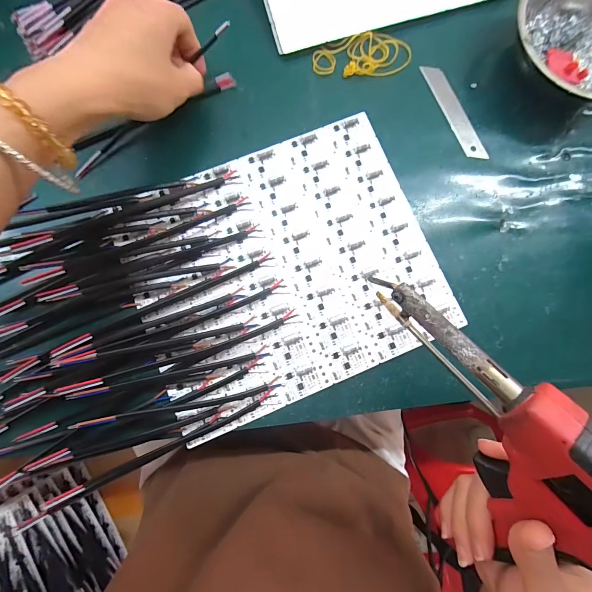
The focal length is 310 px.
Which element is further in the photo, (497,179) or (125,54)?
(497,179)

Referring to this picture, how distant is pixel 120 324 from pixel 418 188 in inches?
10.67

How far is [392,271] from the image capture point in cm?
25.7

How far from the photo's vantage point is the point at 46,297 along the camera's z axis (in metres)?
0.227

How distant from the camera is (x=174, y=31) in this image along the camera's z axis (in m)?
0.203

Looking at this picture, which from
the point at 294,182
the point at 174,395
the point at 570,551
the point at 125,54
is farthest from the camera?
the point at 294,182

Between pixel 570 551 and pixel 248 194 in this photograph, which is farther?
pixel 248 194

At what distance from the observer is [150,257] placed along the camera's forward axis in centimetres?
24.8

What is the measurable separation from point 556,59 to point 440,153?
13.7cm

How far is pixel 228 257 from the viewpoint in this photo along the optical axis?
0.252 meters

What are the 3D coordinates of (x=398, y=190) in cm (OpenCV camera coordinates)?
(8.9, -9.1, 26.5)

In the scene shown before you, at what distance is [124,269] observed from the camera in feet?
0.805

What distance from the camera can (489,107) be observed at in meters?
0.284

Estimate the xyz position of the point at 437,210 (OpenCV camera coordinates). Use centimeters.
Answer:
(12.4, -7.5, 26.8)

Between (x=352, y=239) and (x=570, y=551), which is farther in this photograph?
(x=352, y=239)

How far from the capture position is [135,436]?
9.23 inches

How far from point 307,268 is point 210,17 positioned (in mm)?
237

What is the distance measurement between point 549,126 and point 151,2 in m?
0.343

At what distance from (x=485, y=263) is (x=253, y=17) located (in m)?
0.296

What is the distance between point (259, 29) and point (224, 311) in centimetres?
25.0

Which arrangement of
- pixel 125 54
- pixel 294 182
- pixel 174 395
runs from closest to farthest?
pixel 125 54 < pixel 174 395 < pixel 294 182

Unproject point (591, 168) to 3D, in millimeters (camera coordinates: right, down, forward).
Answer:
(271, -116, 281)

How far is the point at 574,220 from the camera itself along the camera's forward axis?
275mm
